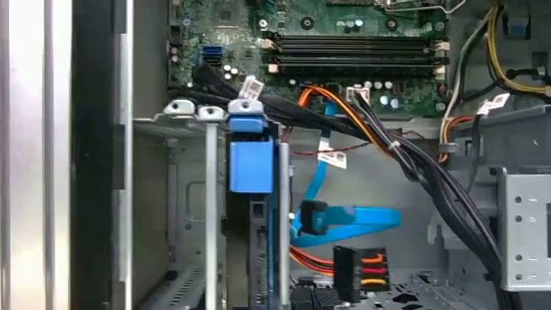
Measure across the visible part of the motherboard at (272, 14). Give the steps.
Real span ~ 24.5 cm
Edge pixels: (170, 14), (448, 14)
Apparent span = 448 - 170 = 278 px
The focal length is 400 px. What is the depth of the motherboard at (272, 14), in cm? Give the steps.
Distance from the camera = focal length * real span / apparent span = 400 * 24.5 / 278 = 35.3 cm
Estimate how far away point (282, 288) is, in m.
0.213
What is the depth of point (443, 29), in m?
0.350
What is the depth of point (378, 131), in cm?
29.3
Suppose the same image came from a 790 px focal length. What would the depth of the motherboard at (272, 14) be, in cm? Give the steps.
Distance from the camera = focal length * real span / apparent span = 790 * 24.5 / 278 = 69.6 cm
